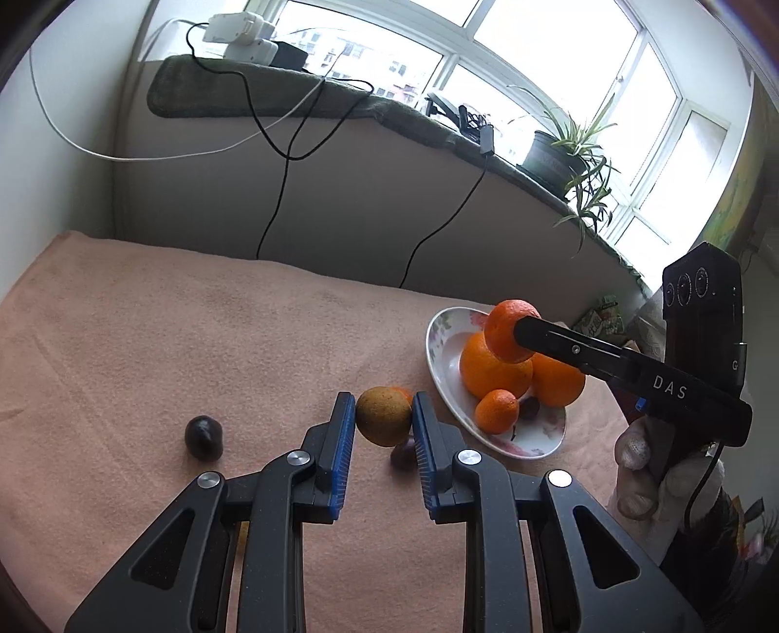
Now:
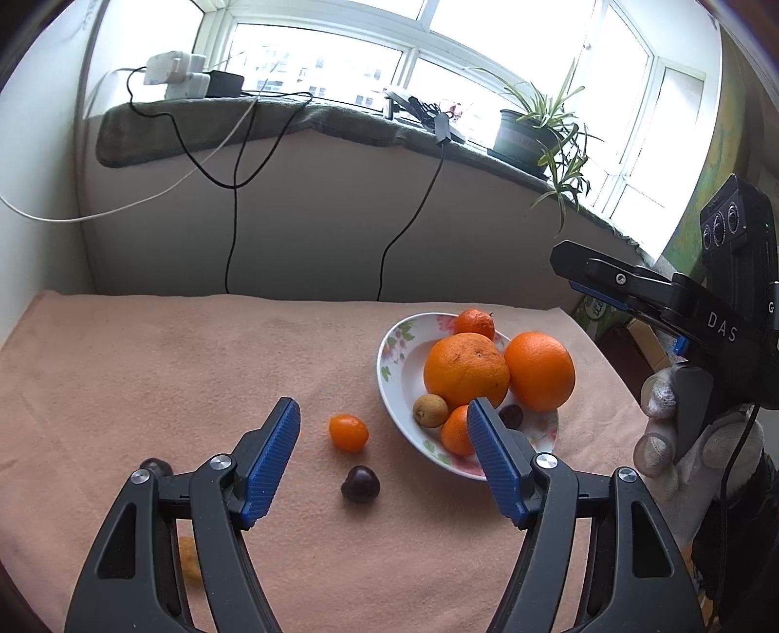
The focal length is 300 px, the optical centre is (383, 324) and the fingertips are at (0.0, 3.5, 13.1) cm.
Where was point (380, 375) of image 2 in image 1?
[429, 356]
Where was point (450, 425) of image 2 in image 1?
[485, 405]
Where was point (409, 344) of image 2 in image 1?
[447, 332]
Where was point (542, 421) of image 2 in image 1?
[552, 416]
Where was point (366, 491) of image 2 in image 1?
[413, 459]
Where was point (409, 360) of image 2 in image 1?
[446, 346]
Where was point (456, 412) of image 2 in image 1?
[492, 394]
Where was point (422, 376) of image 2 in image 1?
[458, 361]
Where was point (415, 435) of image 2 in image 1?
[458, 412]
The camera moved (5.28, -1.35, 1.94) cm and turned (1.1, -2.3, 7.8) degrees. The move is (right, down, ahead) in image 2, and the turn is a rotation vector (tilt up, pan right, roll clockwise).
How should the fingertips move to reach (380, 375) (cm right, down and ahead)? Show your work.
In image 1: (429, 356)
Lens distortion: small
Without the rotation = (429, 356) rotated by (-1.1, 2.3, -7.8) degrees = (446, 355)
Shift in x = 446 - 380 = 66 px
Pixels from centre = 446 - 383 = 63 px
Depth = (focal length * move right - pixels from centre * move ahead) / shift = (300 * 5.28 - 63 * 1.94) / 66 = (1584 - 122.22) / 66 = 1461.78 / 66 = 22.1 cm
Right of the camera = (x - centre x) * depth / focal length = (380 - 383) * 22.1 / 300 = -0.2 cm
Down from the camera = (y - centre y) * depth / focal length = (375 - 324) * 22.1 / 300 = 3.8 cm
From the fingertips = (right, down, depth) - fingertips = (-0.2, 3.8, 22.1) - (0.0, 3.5, 13.1) = (-0.2, 0.3, 9.0) cm
Between the fingers? no
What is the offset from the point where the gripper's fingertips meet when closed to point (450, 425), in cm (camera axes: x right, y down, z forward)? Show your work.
In image 1: (485, 405)
Lens distortion: too large to triangulate
Depth by eye ≈ 19.1 cm
Right of the camera ≈ 4.5 cm
Down from the camera ≈ 6.8 cm
From the fingertips = (right, down, depth) - fingertips = (4.5, 6.8, 19.1) - (0.0, 3.5, 13.1) = (4.5, 3.3, 6.0) cm
Between the fingers? no
